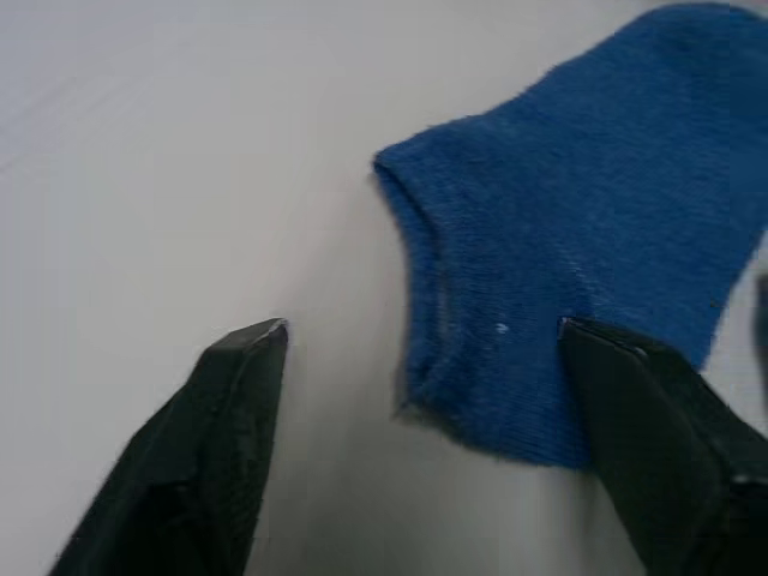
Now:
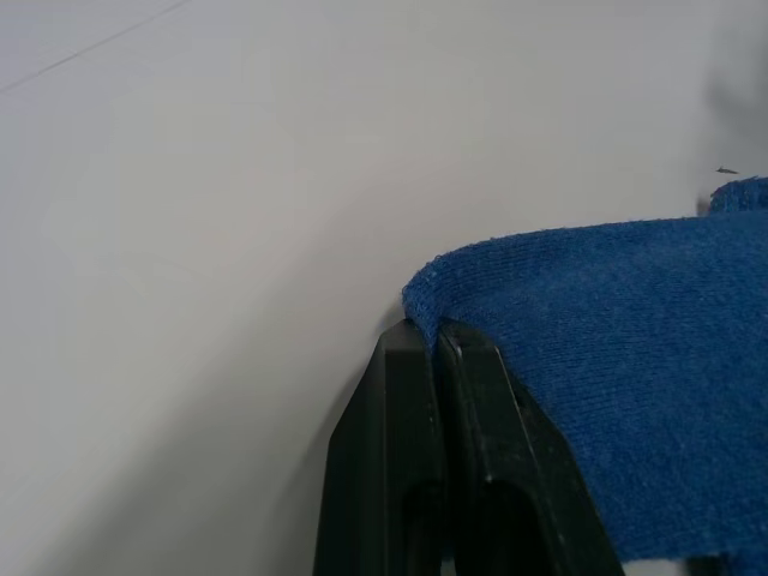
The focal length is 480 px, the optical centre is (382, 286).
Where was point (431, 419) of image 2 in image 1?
on the gripper
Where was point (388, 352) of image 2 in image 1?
on the gripper
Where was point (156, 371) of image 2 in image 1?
out of view
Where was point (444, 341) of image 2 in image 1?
on the gripper
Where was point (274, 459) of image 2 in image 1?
out of view
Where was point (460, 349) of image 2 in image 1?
on the gripper
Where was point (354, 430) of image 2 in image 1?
on the gripper
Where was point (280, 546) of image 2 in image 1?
out of view
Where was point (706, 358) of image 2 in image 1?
out of view
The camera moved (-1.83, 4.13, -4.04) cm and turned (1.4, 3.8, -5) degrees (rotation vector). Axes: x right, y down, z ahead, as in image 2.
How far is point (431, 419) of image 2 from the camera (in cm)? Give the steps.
In image 1: it moves with the camera, so can't triangulate
Depth by eye ~ 6.3 cm
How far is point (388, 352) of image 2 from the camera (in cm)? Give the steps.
In image 1: it moves with the camera, so can't triangulate
Depth by eye ~ 7.5 cm
